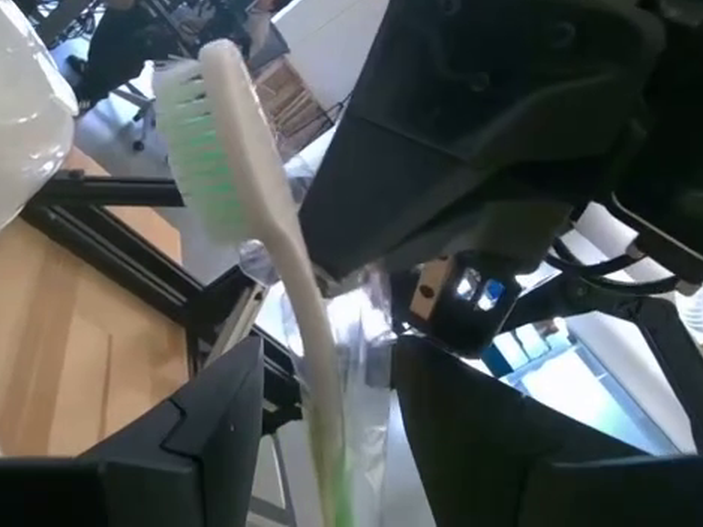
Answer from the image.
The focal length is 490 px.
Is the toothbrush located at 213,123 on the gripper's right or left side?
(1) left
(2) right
1
